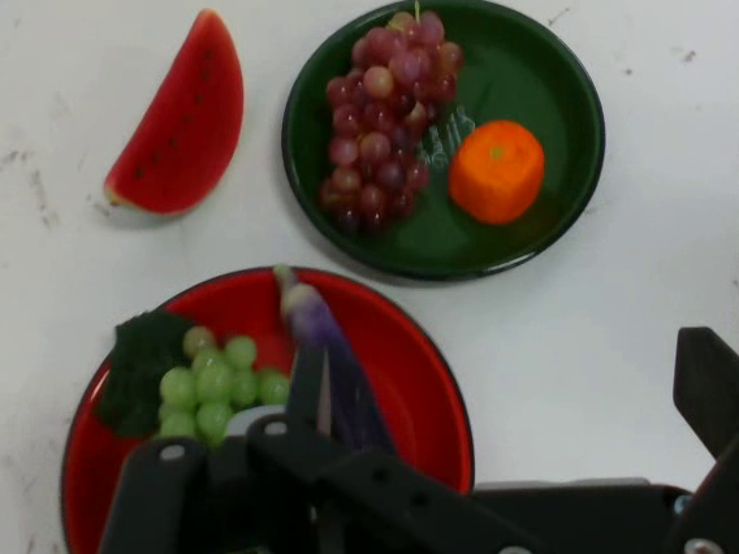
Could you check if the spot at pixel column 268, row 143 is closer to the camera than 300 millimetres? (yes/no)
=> No
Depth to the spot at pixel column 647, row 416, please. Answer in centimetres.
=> Around 49.7 centimetres
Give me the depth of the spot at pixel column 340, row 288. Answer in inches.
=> Around 19.6 inches
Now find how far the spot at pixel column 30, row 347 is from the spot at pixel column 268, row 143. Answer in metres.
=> Around 0.217 metres
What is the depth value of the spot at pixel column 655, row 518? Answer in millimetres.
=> Around 109 millimetres
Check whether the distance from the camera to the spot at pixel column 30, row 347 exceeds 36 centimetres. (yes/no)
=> Yes
